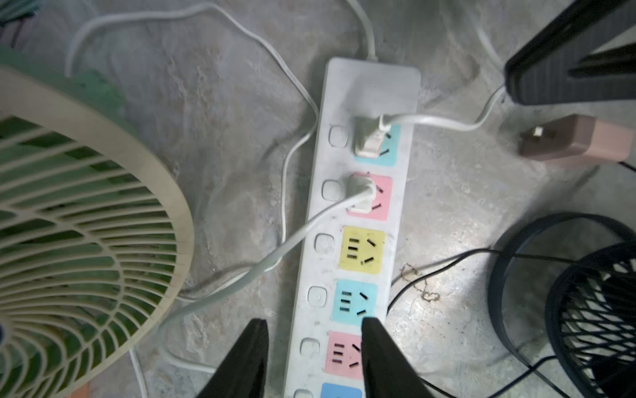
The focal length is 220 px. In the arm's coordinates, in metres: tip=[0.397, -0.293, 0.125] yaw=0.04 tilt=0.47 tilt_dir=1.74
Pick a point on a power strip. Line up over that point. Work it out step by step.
Power strip: pixel (374, 83)
Where the gripper would land: (321, 267)
Error right in the image ≈ 0.043 m
Error up in the image ≈ 0.137 m
Image right, in the arm's axes = (cos(yaw), sin(yaw)) = (cos(0.04), sin(0.04)) = (0.999, 0.040)
Image up, in the arm's axes = (-sin(yaw), cos(yaw)) = (-0.040, 0.999)
Move = error right × image right + error up × image up = 0.043 × (0.999, 0.040) + 0.137 × (-0.040, 0.999) = (0.037, 0.139) m
Goal = tip + move = (0.397, -0.293) + (0.037, 0.139) = (0.434, -0.154) m
Distance to move = √(0.037² + 0.139²) = 0.144 m
Lined up before moving (within 0.02 m)? 0.144 ≥ 0.02, so no
